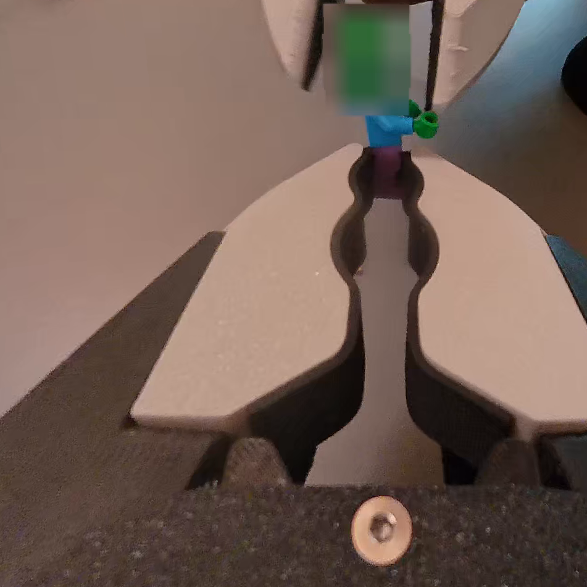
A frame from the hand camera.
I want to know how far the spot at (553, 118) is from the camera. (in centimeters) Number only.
23.3
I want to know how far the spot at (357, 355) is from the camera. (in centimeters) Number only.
7.8
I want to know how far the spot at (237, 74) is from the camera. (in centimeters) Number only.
27.9
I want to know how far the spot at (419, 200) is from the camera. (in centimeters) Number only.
9.8
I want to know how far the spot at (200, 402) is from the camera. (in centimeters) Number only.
7.2
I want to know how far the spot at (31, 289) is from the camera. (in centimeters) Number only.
22.5
